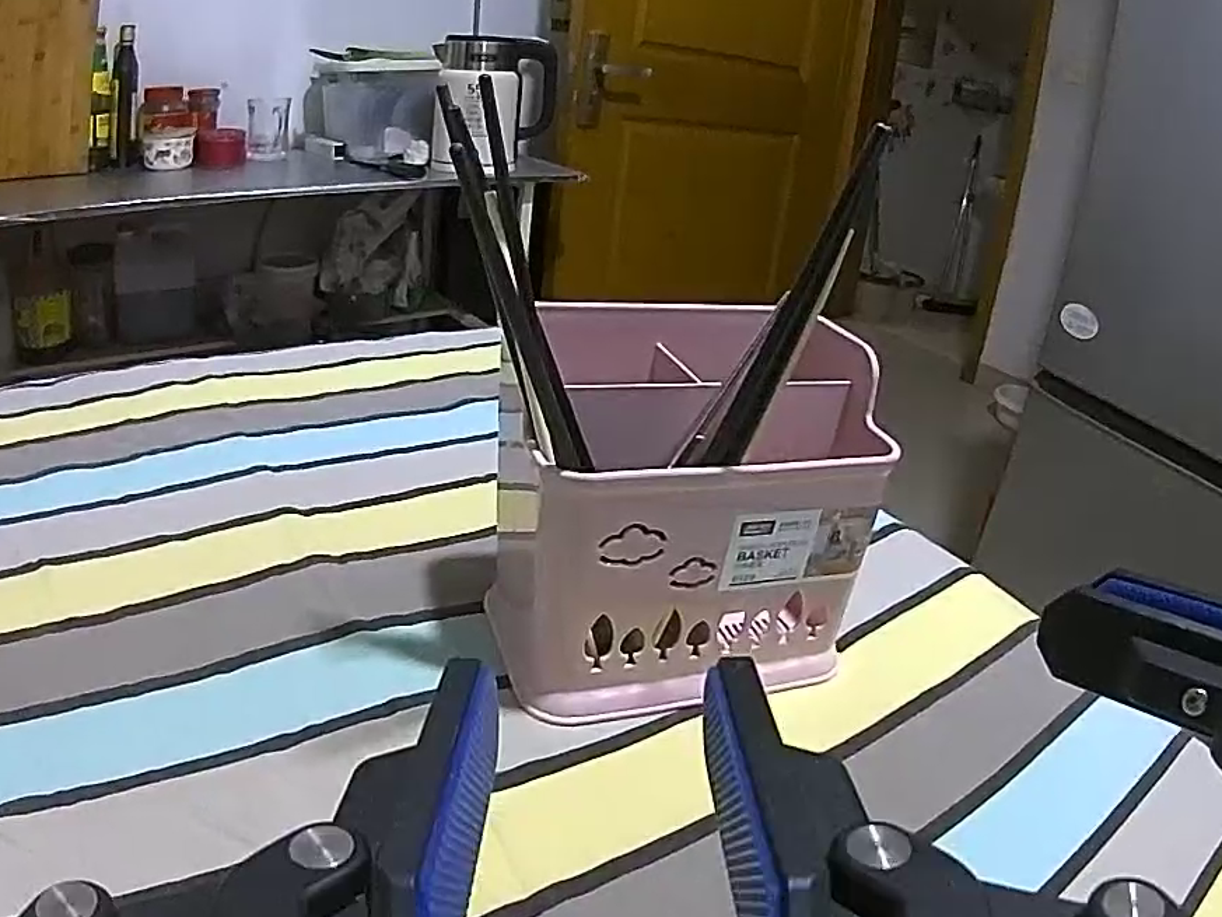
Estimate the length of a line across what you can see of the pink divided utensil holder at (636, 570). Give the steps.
Physical size ≈ 17.3 cm
Edges: (678, 706), (710, 307)
Size in the image = √((710 - 678)² + (706 - 307)²) = 400 px
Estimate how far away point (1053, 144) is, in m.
2.54
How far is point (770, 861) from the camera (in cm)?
7.7
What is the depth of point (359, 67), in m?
1.36
